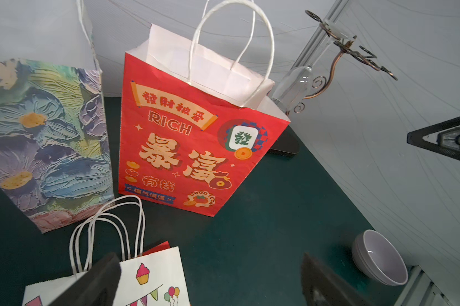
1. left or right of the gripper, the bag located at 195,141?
Left for the bag located at 195,141.
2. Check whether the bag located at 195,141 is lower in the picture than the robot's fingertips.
No.
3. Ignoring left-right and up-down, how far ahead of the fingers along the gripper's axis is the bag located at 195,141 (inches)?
The bag located at 195,141: 7.3 inches.
